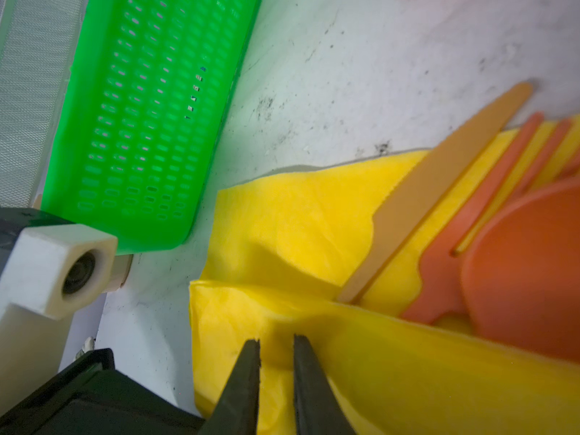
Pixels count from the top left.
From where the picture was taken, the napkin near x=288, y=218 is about 121 millimeters away.
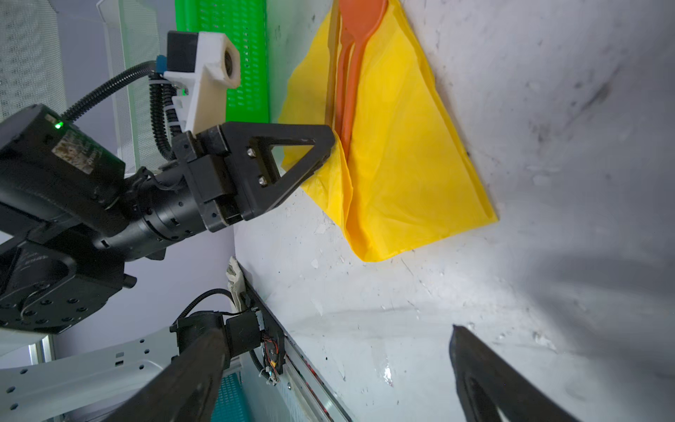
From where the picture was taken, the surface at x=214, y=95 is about 194 millimeters away.
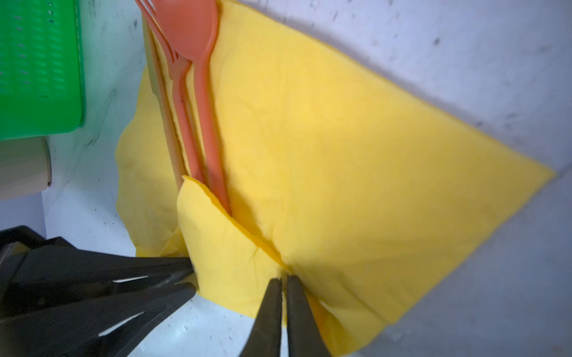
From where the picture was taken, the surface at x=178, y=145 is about 128 millimeters away.
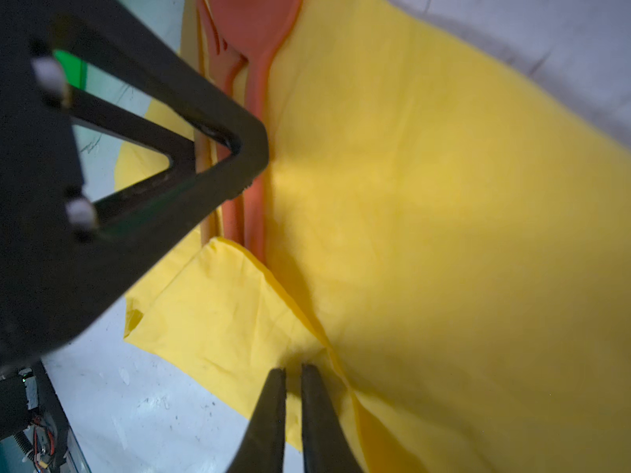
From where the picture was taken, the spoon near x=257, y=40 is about 95 millimeters away.
